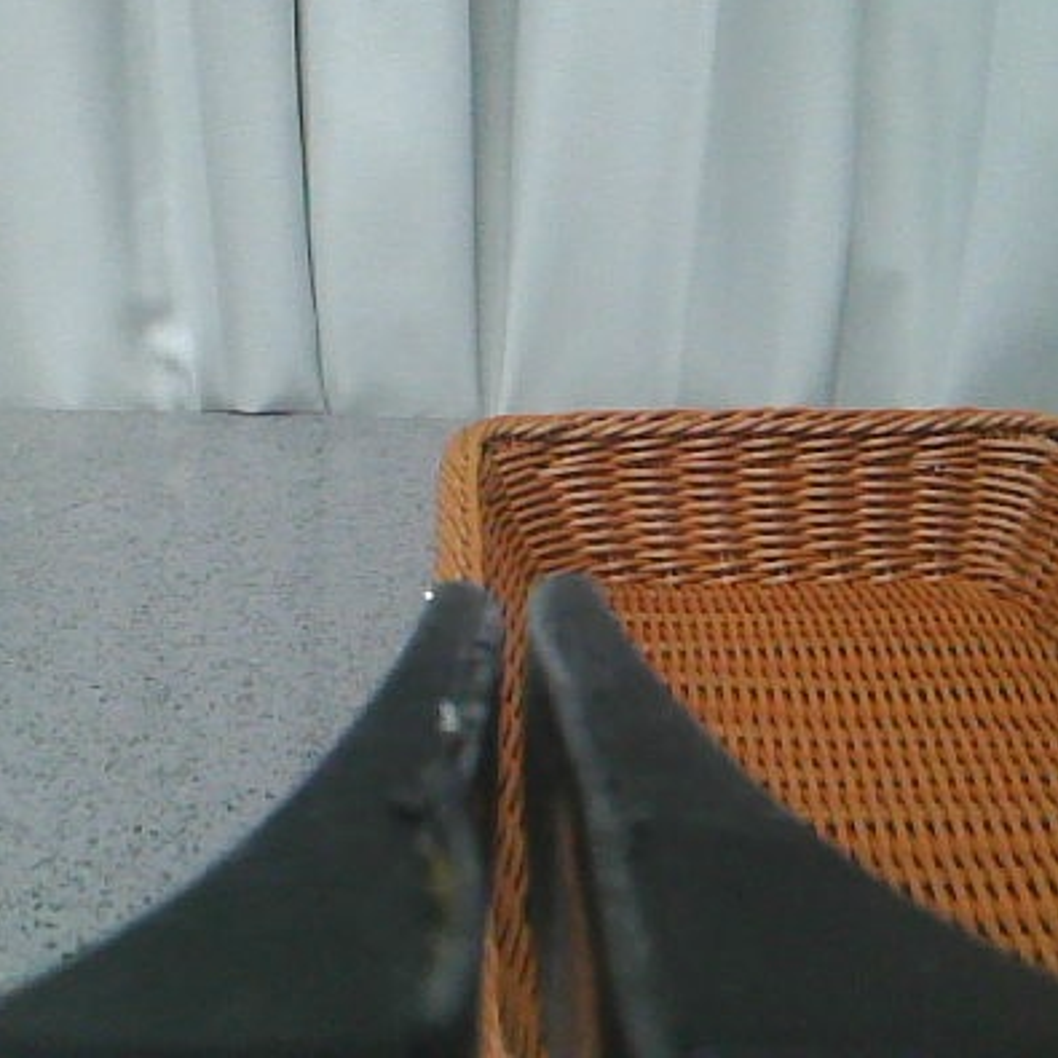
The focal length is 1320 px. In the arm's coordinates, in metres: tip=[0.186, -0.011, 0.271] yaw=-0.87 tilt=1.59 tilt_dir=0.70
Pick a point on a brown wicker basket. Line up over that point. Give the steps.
Brown wicker basket: pixel (973, 636)
Where the gripper would land: below the image
Gap right in the image ≈ 0.173 m
Gap up in the image ≈ 0.295 m
Image right, in the arm's axes = (cos(yaw), sin(yaw)) = (cos(-0.87), sin(-0.87)) = (0.645, -0.764)
Image up, in the arm's axes = (-sin(yaw), cos(yaw)) = (0.764, 0.645)
Move = gap right × image right + gap up × image up = 0.173 × (0.645, -0.764) + 0.295 × (0.764, 0.645) = (0.337, 0.058) m
Goal = tip + move = (0.186, -0.011) + (0.337, 0.058) = (0.523, 0.047) m
Distance to move = √(0.337² + 0.058²) = 0.342 m
Already lined up (within 0.02 m)? 0.342 ≥ 0.02, so no
